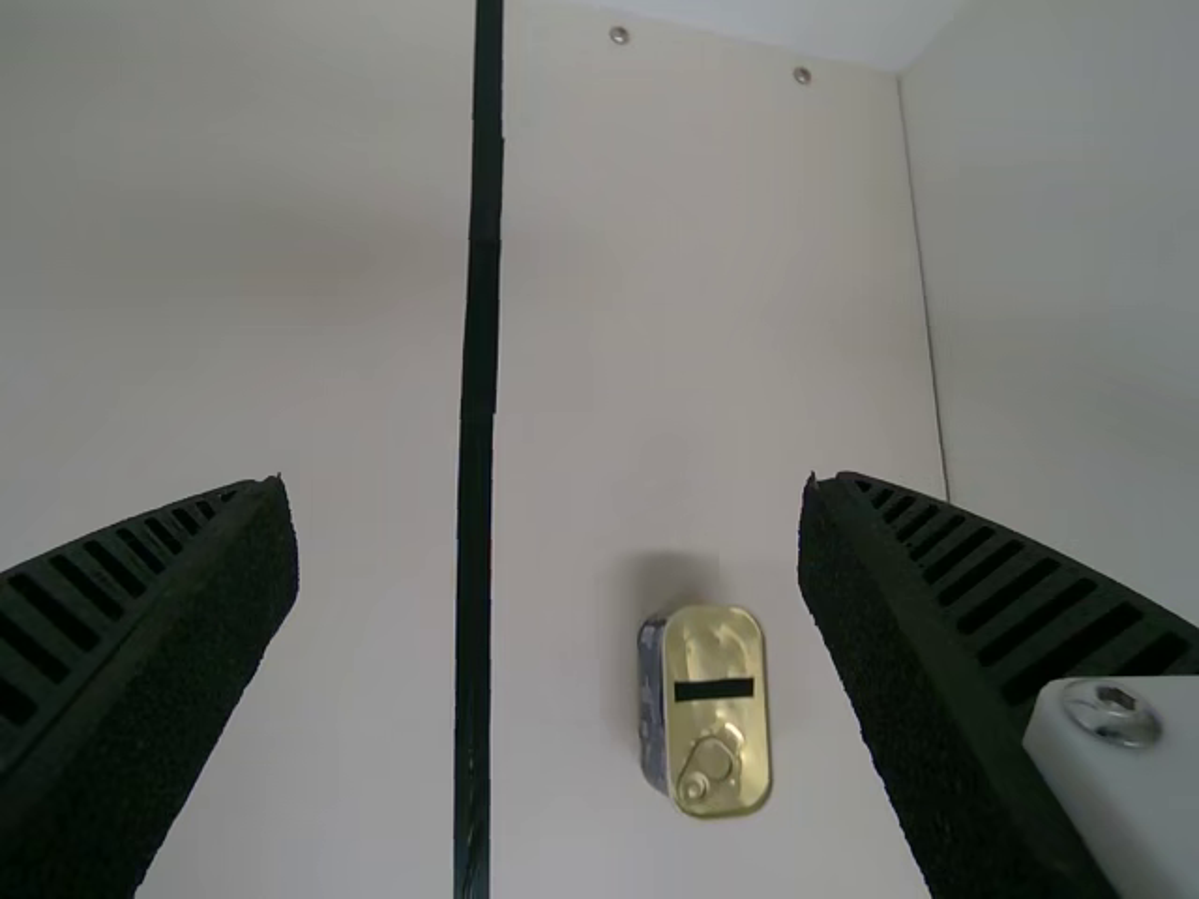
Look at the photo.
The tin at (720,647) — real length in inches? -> approx. 3.9 inches
